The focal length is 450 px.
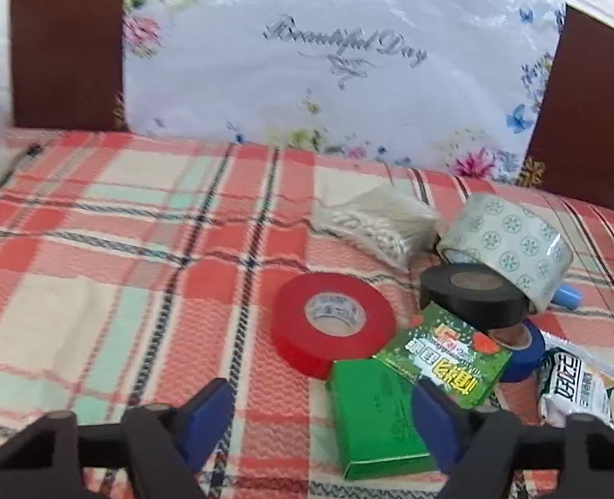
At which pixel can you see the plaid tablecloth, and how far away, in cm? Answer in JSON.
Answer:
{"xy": [64, 282], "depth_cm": 25.5}

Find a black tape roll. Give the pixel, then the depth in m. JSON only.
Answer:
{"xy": [475, 294], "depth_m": 0.251}

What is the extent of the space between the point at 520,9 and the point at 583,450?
0.476 meters

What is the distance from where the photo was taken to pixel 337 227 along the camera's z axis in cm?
32.9

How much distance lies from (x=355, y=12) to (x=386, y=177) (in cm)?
17.4

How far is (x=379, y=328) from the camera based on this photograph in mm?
247

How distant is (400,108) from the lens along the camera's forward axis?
1.506 ft

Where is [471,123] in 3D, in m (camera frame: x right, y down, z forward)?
(0.184, -0.145, 0.465)

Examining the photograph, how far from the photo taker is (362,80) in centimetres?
44.3

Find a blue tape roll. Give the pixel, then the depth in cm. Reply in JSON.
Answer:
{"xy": [526, 351], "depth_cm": 24.3}

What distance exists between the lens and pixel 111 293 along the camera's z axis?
0.256 meters

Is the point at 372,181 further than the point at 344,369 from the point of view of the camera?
Yes

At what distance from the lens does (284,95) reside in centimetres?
45.4

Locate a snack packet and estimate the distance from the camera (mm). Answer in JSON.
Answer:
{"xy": [579, 390], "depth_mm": 212}

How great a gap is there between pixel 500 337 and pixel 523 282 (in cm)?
3.7

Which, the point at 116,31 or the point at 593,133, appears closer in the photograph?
the point at 116,31

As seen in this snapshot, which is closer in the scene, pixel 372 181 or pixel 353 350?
pixel 353 350

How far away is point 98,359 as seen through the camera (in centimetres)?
21.6

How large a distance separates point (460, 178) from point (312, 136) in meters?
0.170

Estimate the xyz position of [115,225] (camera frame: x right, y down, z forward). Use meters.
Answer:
(-0.142, -0.020, 0.311)

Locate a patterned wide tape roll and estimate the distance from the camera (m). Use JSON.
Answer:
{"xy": [508, 241], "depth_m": 0.246}

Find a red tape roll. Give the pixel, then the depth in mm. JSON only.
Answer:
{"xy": [332, 324], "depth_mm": 245}

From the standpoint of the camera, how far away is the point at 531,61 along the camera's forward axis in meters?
0.421
